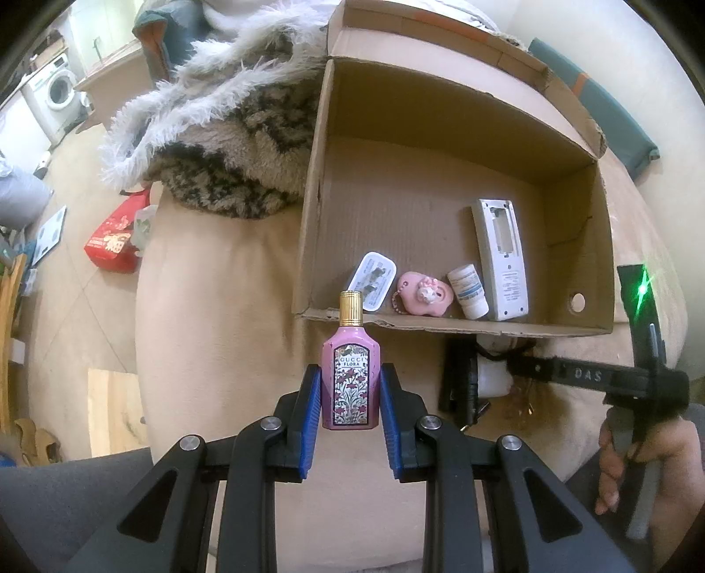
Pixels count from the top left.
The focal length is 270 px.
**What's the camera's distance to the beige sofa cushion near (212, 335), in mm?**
It's about 205 mm away.

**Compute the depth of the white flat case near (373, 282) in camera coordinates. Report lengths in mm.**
197 mm from the camera.

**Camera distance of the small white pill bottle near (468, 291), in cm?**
22.3 cm from the camera.

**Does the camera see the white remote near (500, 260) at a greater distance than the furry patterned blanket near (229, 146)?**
yes

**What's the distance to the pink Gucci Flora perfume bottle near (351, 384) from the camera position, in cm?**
10.3 cm or so.

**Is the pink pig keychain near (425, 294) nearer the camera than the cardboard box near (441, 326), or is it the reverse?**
I'd say the cardboard box.

